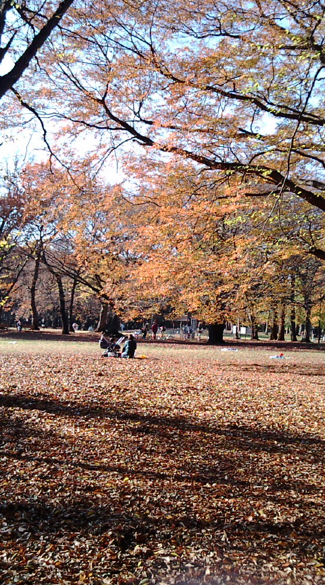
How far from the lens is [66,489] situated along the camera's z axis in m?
3.88

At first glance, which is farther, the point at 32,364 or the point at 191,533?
the point at 32,364

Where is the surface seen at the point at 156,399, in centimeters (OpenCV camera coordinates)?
(-12, 197, 781)

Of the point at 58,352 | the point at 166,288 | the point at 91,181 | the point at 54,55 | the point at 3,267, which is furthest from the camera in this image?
the point at 3,267

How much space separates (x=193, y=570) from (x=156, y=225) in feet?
29.6

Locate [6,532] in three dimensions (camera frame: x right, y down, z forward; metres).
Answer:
(-1.16, 1.78, 3.14)

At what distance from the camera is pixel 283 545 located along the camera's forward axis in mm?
3158

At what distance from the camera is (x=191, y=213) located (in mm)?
9383

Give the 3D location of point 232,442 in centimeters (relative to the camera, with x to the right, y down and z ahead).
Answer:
(92, 197, 558)

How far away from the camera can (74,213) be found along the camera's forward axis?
10.6 metres

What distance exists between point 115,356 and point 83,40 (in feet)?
32.4

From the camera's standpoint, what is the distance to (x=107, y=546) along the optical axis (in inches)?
120

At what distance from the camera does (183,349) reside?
67.9 feet

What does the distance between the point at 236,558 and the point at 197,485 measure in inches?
47.0

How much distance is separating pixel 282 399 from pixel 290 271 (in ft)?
34.6

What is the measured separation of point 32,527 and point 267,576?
1742mm

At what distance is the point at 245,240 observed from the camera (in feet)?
31.1

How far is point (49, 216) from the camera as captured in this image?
11.4 meters

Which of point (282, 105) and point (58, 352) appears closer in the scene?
point (282, 105)

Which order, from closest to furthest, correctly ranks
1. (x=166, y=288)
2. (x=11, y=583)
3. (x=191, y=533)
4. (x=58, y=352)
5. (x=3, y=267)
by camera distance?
1. (x=11, y=583)
2. (x=191, y=533)
3. (x=166, y=288)
4. (x=58, y=352)
5. (x=3, y=267)

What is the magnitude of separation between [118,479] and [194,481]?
761mm

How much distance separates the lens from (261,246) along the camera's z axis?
9.88m
